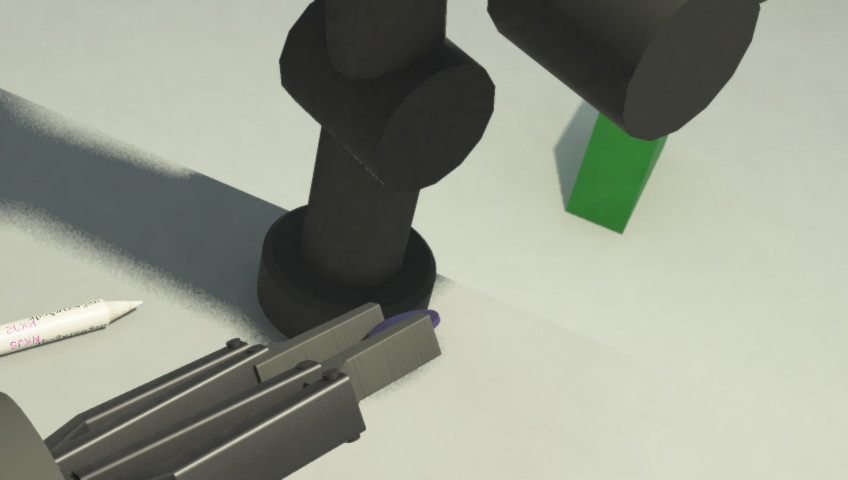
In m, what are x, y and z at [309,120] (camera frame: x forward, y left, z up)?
(2.341, 0.209, 0.218)

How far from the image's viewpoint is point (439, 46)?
1.860 ft

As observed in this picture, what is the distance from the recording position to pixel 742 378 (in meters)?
2.043

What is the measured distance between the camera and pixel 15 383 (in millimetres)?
604

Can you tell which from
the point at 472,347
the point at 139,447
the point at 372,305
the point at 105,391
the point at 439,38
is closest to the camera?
the point at 139,447

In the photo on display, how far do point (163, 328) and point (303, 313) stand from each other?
0.073 metres

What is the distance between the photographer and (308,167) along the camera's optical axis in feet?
7.337

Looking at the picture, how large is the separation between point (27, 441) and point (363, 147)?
0.947 ft

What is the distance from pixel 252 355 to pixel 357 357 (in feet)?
0.119

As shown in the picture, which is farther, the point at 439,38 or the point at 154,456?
the point at 439,38

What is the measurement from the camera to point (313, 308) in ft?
2.082

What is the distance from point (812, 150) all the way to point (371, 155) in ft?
7.180

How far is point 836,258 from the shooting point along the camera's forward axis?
2334mm

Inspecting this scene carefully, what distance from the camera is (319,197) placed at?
0.625m

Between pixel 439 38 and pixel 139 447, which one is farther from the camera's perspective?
pixel 439 38

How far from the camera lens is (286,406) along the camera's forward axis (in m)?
0.324

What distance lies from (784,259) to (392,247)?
1.789 metres

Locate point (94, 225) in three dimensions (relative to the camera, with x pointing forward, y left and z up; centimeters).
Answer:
(69.6, 17.9, 0.8)

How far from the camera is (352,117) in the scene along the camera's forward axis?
0.568m

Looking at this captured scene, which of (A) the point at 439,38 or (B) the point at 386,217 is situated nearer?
(A) the point at 439,38

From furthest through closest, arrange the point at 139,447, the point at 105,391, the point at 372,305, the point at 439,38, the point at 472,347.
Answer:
the point at 472,347 → the point at 105,391 → the point at 439,38 → the point at 372,305 → the point at 139,447

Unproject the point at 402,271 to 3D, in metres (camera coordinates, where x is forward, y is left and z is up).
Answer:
(0.663, 0.011, -0.016)

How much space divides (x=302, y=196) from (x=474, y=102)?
1604mm
